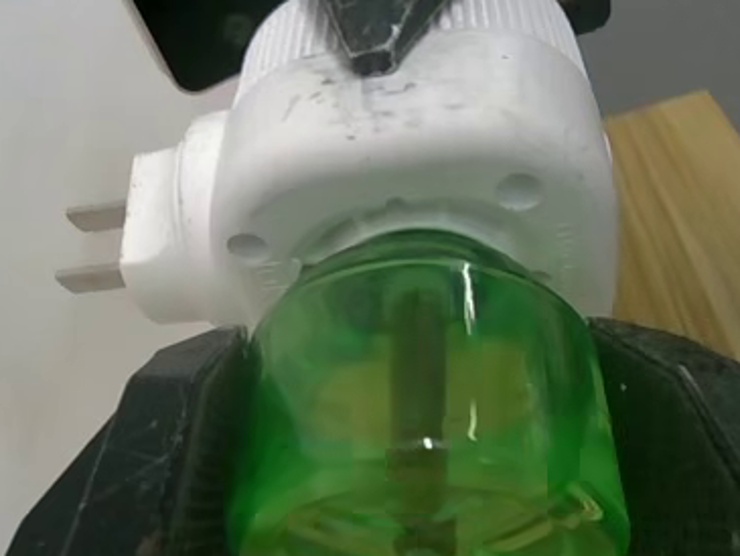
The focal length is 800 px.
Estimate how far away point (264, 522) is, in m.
0.08
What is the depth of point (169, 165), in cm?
12.3
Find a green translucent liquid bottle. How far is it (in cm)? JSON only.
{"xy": [426, 473], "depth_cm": 7.5}
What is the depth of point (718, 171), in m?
0.48
